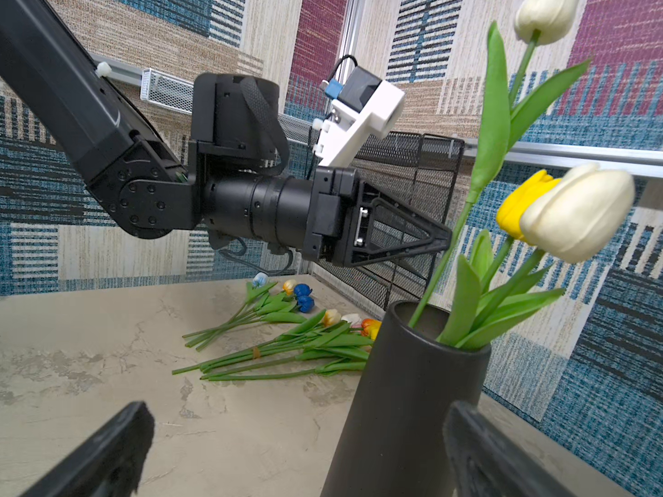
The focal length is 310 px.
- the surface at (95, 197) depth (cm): 21.8
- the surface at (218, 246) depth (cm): 27.2
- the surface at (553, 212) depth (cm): 16.1
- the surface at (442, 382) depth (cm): 20.4
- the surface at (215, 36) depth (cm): 63.6
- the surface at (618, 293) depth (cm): 48.2
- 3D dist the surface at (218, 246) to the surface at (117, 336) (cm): 32.4
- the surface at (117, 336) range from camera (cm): 45.2
